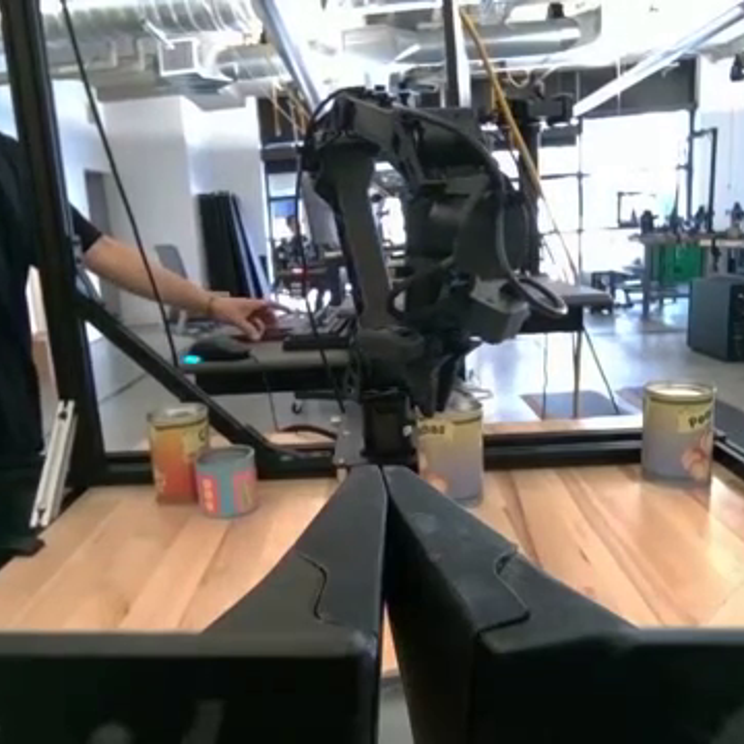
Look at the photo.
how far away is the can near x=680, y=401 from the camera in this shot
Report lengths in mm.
666 millimeters

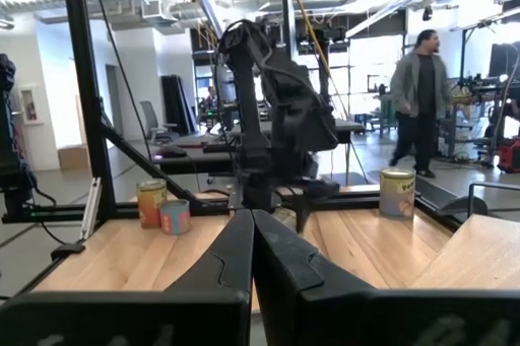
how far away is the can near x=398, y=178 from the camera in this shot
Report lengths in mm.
666 millimeters

